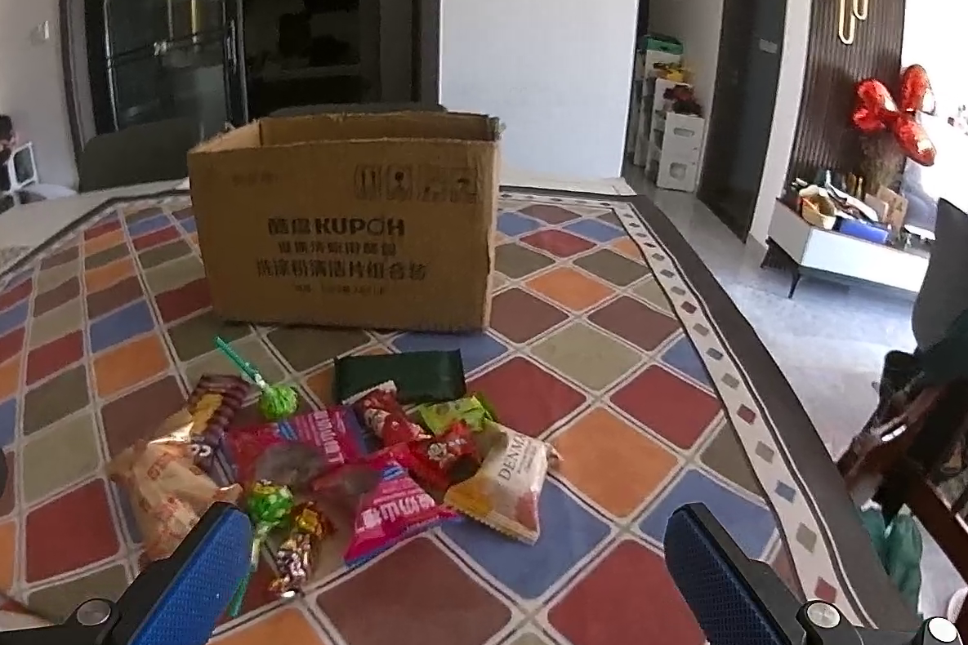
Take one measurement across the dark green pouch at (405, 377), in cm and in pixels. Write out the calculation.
Physical size: about 8.7 cm
Edge pixels: (334, 381), (464, 375)
Size in the image = sqrt((464 - 334)^2 + (381 - 375)^2) = 130 px
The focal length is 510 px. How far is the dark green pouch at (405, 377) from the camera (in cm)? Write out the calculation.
Depth = focal length * physical size / size in the image = 510 * 8.7 / 130 = 34.1 cm
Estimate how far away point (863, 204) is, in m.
1.78
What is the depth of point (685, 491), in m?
0.26
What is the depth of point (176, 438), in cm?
24.2
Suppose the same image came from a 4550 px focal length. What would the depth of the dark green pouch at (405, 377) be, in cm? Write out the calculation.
Depth = focal length * physical size / size in the image = 4550 * 8.7 / 130 = 304.5 cm
